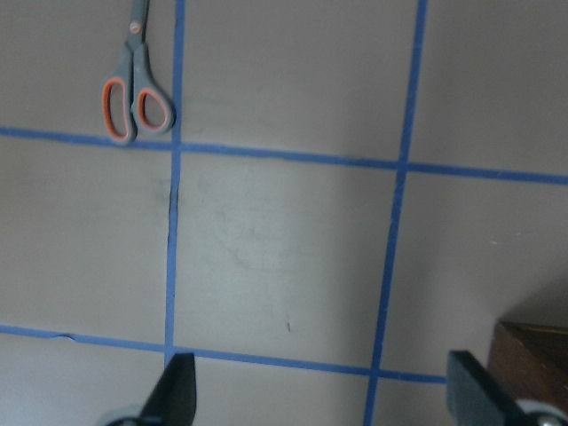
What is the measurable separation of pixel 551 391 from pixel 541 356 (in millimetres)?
39

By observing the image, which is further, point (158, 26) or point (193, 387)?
point (158, 26)

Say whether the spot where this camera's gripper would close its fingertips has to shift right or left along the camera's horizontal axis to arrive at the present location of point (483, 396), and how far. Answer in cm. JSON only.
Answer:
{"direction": "right", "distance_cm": 4.5}

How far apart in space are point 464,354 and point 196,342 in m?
0.393

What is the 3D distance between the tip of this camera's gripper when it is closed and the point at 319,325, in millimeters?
316

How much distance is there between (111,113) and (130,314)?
0.753 feet

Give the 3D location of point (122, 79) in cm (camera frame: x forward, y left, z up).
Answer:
(43.1, 17.4, 14.0)

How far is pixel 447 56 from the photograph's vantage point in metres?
0.410

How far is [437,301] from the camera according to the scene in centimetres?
45.4

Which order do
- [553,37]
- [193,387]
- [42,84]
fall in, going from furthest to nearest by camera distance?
1. [42,84]
2. [553,37]
3. [193,387]

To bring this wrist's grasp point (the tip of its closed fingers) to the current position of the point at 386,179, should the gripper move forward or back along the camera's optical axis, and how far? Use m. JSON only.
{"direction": "forward", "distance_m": 0.274}

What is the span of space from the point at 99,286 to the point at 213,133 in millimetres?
222

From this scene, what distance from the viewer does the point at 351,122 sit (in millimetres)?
427

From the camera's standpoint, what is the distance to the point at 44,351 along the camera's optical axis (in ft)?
1.624

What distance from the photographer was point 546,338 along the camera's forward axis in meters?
0.423

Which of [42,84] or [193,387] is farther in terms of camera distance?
[42,84]

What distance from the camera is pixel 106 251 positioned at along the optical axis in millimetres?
468

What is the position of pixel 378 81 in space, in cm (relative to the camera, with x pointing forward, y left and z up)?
(41.9, -9.2, 13.4)

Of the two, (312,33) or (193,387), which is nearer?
(193,387)

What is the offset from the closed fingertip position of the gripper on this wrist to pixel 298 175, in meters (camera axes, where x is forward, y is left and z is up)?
(0.279, 0.000, 0.098)

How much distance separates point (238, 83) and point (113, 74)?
0.133m

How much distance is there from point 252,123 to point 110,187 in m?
0.174

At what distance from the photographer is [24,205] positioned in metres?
0.465

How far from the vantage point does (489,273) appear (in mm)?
445

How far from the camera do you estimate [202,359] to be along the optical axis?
1.587 ft

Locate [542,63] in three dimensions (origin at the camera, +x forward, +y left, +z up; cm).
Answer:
(40.6, -25.3, 14.8)

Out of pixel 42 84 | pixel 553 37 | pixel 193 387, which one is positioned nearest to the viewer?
pixel 193 387
